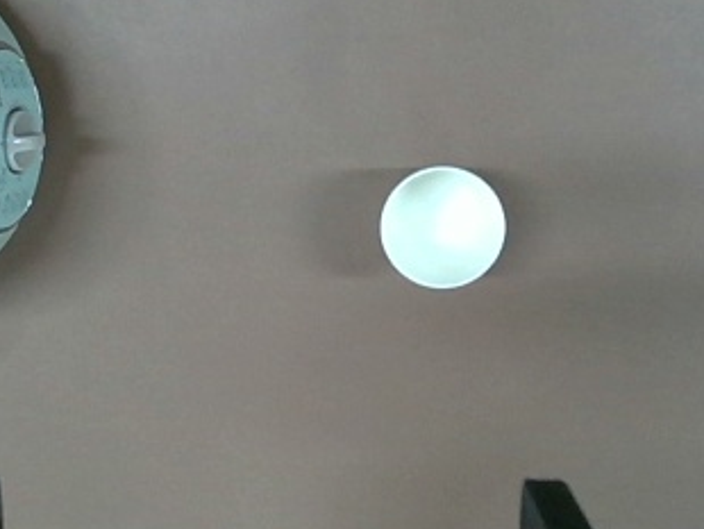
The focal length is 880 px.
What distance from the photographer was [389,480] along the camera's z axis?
0.679 meters

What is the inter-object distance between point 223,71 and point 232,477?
0.306m

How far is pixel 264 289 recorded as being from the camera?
0.646m

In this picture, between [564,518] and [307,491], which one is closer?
[564,518]

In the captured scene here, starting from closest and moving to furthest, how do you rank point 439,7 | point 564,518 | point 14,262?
point 564,518 → point 439,7 → point 14,262

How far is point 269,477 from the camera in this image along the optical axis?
2.229 ft

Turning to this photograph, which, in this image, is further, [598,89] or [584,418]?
[584,418]

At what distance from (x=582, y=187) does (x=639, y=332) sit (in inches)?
4.55

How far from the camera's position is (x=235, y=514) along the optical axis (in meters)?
0.687

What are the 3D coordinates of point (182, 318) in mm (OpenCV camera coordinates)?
(-125, 40, 652)

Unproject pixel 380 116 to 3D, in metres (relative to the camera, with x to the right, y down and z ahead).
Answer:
(0.020, -0.104, 0.617)

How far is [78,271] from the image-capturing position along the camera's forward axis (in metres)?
0.644

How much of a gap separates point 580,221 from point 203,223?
27.0 centimetres

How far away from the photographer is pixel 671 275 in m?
0.642

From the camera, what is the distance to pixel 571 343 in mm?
654

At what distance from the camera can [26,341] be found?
65.6cm

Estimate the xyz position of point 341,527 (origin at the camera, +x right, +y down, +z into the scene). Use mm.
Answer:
(-8, 200, 689)

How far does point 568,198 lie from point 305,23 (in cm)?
22.3

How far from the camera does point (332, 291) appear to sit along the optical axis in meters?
0.646

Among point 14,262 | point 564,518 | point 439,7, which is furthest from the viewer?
point 14,262

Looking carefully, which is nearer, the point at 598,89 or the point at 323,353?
the point at 598,89

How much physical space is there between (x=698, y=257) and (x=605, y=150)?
4.07 inches

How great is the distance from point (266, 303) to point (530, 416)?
0.212m
